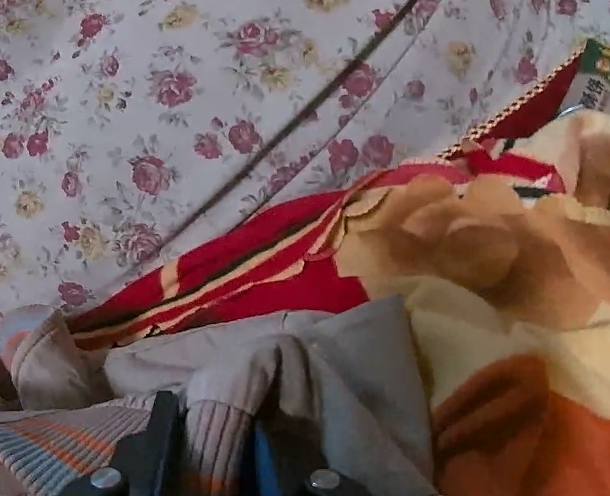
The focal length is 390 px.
estimated depth of the bed at pixel <113, 83>: 0.233 metres
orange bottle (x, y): Can't see any orange bottle
